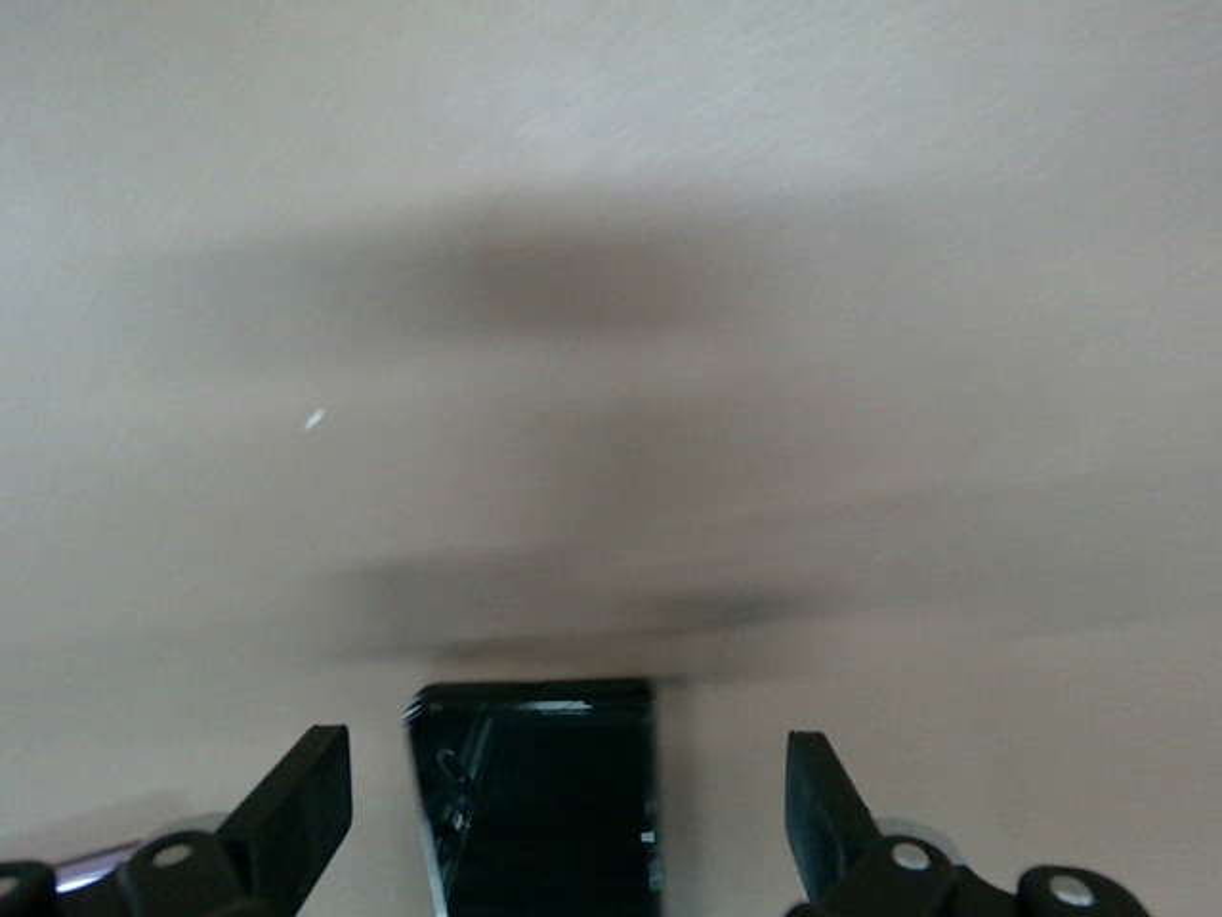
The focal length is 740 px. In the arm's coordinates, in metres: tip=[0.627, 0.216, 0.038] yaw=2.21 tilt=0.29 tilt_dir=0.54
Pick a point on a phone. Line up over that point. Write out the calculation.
Phone: pixel (537, 782)
Where the gripper would land: (585, 624)
Error right in the image ≈ -0.014 m
Error up in the image ≈ -0.046 m
Image right, in the arm's axes = (cos(yaw), sin(yaw)) = (cos(2.21), sin(2.21)) = (-0.597, 0.803)
Image up, in the arm's axes = (-sin(yaw), cos(yaw)) = (-0.803, -0.597)
Move = error right * image right + error up * image up = -0.014 * (-0.597, 0.803) + (-0.046) * (-0.803, -0.597) = (0.045, 0.016) m
Goal = tip + move = (0.627, 0.216) + (0.045, 0.016) = (0.672, 0.232) m
Distance to move = sqrt(0.045^2 + 0.016^2) = 0.048 m
Lined up to begin with (within 0.02 m)? 0.048 >= 0.02, so no
